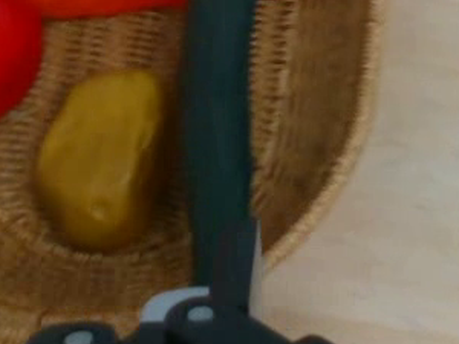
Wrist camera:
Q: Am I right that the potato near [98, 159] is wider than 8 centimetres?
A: no
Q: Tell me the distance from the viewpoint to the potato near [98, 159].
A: Maybe 43.5 centimetres.
